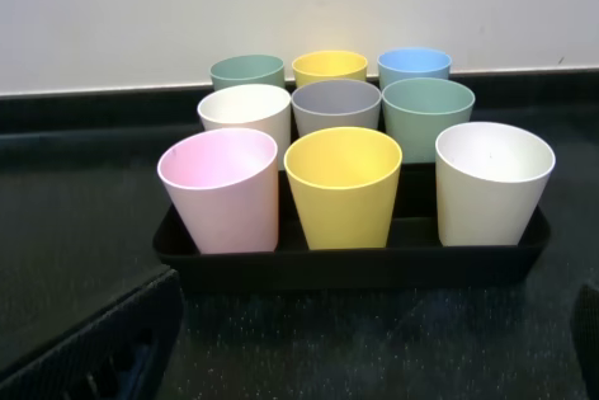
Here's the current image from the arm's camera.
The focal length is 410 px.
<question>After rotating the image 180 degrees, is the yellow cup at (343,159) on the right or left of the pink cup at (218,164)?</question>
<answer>left</answer>
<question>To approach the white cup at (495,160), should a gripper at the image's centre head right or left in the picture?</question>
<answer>right</answer>
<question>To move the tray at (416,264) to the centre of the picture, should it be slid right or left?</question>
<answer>left</answer>
